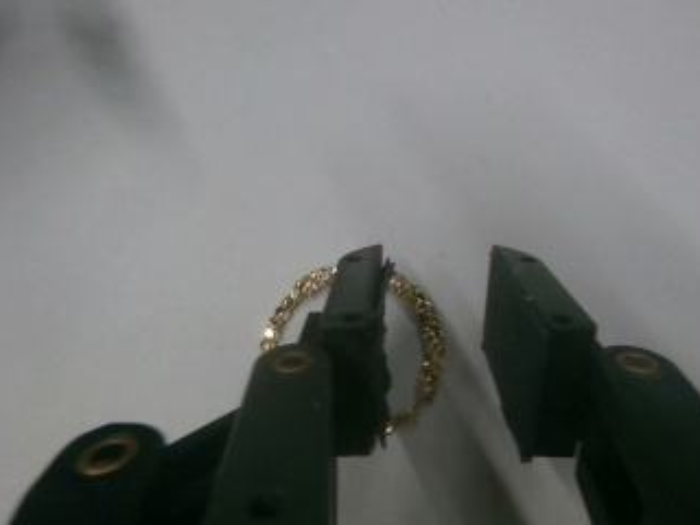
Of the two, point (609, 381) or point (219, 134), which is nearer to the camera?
point (609, 381)

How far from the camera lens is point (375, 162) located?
145 millimetres

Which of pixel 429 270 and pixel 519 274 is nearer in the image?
pixel 519 274

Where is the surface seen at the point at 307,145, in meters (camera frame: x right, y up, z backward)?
(-0.013, 0.037, -0.152)

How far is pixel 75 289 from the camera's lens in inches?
5.46

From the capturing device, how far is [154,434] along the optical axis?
2.48 inches

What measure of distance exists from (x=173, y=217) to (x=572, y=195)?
11.6cm

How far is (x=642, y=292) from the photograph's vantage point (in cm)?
11.3

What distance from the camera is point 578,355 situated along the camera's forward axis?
0.217ft

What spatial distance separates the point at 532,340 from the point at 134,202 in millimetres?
127

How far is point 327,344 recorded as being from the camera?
7.4cm

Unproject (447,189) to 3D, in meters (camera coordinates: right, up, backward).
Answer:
(0.029, 0.021, -0.137)

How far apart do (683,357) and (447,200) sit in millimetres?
71

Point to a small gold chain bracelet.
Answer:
(429, 329)

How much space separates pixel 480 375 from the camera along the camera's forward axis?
0.361ft

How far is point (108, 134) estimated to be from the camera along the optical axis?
16.7 centimetres

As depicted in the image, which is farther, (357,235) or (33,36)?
(33,36)

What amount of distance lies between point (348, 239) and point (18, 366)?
0.092 meters
